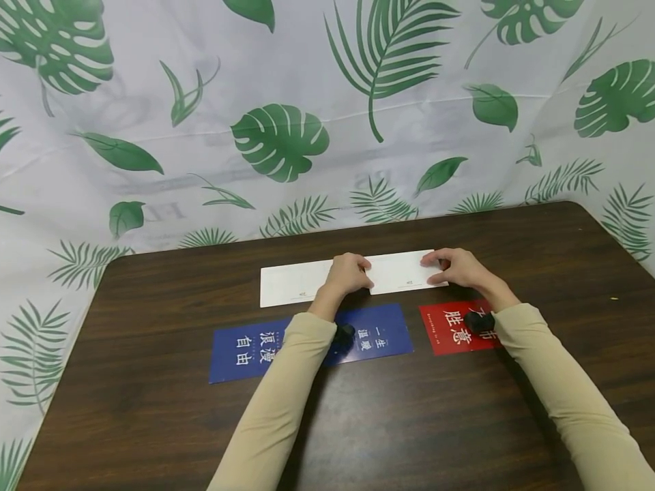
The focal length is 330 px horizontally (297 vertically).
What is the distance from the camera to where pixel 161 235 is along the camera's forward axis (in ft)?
2.179

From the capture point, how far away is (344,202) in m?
0.661

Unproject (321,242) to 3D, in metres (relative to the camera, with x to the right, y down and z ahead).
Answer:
(-0.011, -0.007, 0.687)

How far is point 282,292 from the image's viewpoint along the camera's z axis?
1.948ft

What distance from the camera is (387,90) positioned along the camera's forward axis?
488 mm

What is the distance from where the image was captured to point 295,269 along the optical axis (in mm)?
623

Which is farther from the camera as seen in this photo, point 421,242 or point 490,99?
point 421,242

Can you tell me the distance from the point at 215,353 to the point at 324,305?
208mm

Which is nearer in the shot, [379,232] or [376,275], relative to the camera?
[376,275]

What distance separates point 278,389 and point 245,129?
403 millimetres

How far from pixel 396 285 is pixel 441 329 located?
0.114 meters

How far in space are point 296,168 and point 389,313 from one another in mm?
318

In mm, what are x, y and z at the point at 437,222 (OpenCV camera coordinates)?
(244, -57, 711)

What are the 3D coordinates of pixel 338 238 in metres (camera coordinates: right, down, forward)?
(0.025, -0.016, 0.693)

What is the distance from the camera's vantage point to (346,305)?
56.9 centimetres

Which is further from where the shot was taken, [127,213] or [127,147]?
[127,213]

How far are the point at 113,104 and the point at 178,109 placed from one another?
0.271 feet

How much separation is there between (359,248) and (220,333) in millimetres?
309

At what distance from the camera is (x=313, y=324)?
0.439 m

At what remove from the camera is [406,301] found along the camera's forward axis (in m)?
0.564

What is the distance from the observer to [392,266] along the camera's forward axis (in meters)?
0.615
